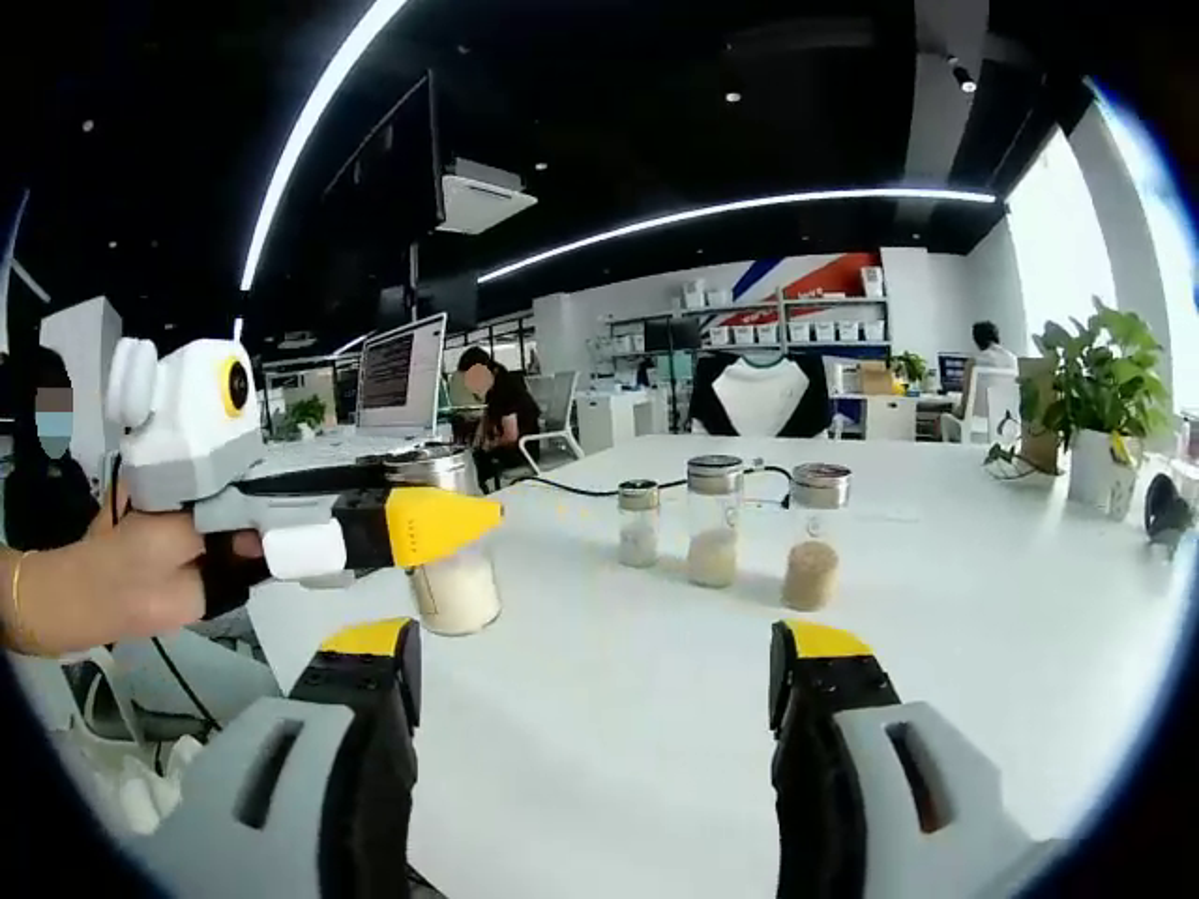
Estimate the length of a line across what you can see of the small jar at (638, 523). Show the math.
True span ≈ 9.5 cm
Edge pixels: (638, 480), (638, 566)
Span in the image = 566 - 480 = 86 px
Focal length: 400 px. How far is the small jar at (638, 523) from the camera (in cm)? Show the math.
Depth = focal length × true span / span in the image = 400 × 9.5 / 86 = 44.2 cm
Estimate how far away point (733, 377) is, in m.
1.231
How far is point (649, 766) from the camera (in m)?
0.166
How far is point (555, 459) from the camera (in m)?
2.351
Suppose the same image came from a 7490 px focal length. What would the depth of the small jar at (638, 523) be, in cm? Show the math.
Depth = focal length × true span / span in the image = 7490 × 9.5 / 86 = 827.4 cm
